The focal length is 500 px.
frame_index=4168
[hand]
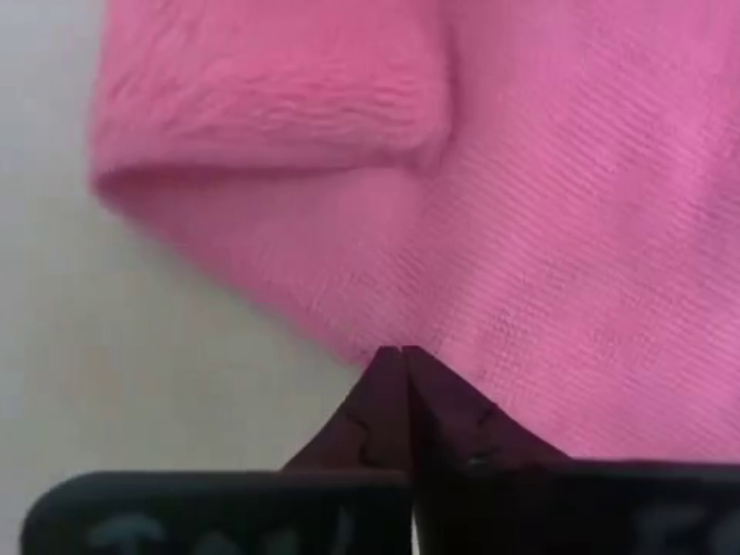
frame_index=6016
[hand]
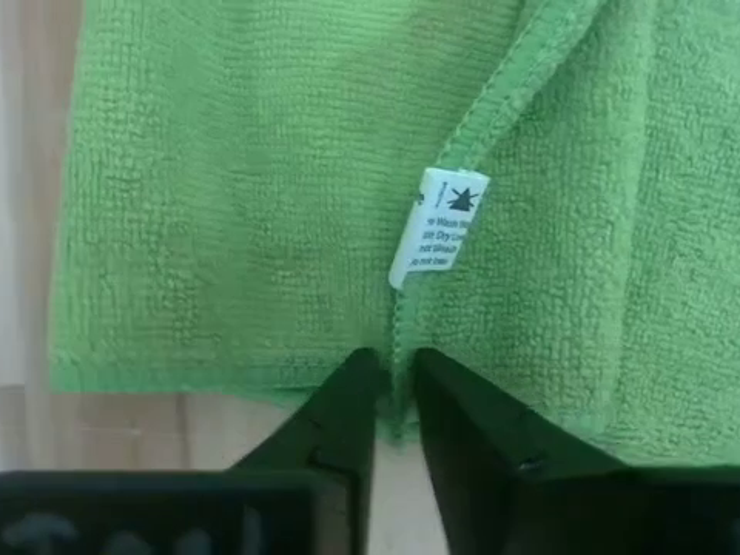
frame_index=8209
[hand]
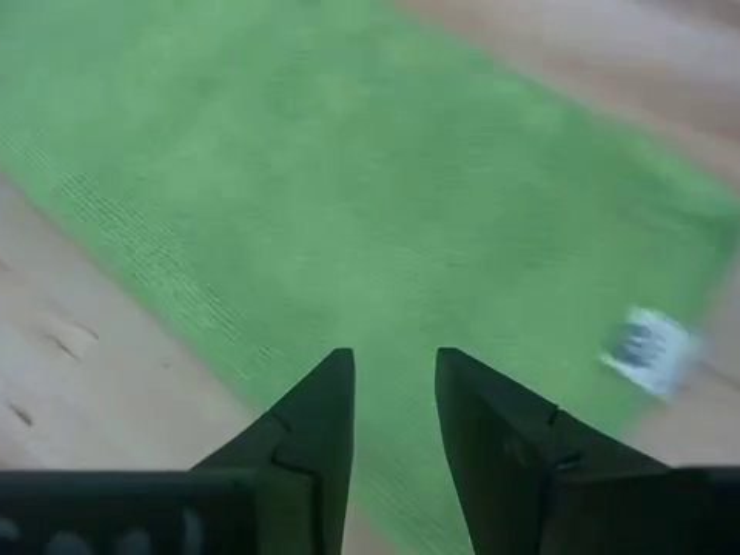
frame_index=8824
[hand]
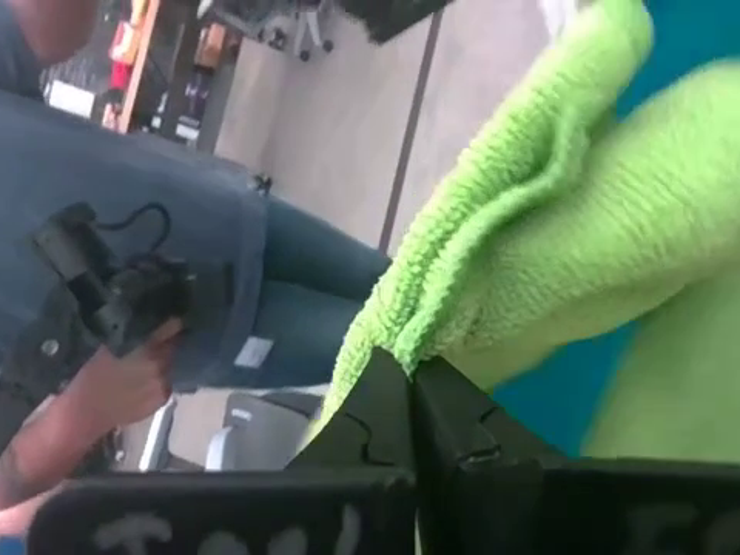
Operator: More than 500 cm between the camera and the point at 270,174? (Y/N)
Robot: N.
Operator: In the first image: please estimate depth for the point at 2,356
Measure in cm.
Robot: 10.0 cm.
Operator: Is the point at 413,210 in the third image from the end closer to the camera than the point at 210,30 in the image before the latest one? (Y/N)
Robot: Y.
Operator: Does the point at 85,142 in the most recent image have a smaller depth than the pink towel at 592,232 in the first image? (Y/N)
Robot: N.
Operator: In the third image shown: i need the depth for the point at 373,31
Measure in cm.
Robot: 21.3 cm.
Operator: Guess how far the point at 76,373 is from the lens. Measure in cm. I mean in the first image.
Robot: 10.3 cm.
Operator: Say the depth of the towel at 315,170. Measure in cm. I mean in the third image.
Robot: 19.2 cm.
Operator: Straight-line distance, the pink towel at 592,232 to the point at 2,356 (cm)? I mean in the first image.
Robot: 13.2 cm.
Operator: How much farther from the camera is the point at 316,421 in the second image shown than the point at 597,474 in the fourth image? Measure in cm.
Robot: 3.3 cm.
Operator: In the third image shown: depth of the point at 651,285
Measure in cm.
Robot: 16.4 cm.
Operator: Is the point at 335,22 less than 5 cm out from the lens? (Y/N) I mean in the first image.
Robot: N.
